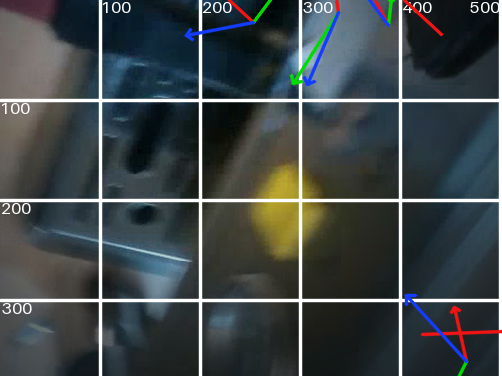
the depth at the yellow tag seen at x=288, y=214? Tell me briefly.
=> The depth is 19.0 cm.
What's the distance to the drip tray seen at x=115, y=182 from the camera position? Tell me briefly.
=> Maybe 42.6 cm.
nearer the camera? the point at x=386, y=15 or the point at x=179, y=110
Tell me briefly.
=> The point at x=386, y=15.
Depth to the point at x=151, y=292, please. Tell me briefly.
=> I'd estimate 54.1 cm.
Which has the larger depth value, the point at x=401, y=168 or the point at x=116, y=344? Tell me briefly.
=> Probably the point at x=116, y=344.
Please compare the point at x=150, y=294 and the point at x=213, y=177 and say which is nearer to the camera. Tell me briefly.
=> The point at x=213, y=177 sits closer.
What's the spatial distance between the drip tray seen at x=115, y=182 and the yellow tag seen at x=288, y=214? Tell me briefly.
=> About 25.5 cm.
